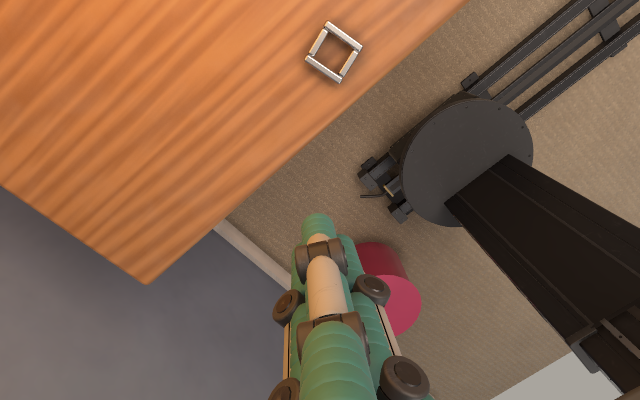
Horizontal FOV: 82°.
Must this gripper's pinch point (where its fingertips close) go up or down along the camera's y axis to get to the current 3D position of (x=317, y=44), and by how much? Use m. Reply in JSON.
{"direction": "up", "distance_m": 0.213}

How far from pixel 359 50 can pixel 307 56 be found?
0.211 feet

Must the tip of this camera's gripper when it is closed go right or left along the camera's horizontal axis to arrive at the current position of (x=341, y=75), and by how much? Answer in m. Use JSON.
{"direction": "right", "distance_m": 0.026}

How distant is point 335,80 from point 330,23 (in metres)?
0.065

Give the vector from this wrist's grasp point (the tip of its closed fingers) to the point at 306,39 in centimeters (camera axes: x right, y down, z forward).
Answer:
(-1.8, -22.4, 28.5)

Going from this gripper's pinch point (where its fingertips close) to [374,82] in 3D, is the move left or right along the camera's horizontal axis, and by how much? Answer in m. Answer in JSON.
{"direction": "right", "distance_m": 0.071}

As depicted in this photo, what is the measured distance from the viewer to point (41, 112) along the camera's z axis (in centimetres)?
47.0

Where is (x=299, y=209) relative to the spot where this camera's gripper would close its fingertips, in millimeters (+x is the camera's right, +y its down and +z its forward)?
(-84, 13, 1319)

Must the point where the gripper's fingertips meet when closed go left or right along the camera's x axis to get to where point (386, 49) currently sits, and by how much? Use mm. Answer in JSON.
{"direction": "right", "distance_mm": 83}

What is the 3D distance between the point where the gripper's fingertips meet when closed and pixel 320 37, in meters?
0.350

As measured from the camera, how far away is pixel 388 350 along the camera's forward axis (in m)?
0.119

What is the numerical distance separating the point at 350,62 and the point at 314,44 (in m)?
0.049

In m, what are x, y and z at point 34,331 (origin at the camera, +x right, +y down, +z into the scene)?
(-0.514, 0.237, 0.669)

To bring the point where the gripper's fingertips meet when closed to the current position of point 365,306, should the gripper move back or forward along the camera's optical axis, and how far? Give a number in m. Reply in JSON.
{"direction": "back", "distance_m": 0.040}

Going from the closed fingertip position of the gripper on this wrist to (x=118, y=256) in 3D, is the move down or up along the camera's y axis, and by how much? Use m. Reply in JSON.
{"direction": "down", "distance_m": 0.061}

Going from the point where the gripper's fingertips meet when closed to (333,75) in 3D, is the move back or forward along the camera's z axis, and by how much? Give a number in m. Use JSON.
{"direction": "forward", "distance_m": 0.292}

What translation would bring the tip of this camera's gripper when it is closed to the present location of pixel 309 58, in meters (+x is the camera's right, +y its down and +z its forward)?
(-0.014, -0.199, 0.281)

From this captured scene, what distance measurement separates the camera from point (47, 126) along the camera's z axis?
478 millimetres

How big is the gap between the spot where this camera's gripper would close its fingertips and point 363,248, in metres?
1.377

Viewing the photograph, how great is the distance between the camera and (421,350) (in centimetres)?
188.5
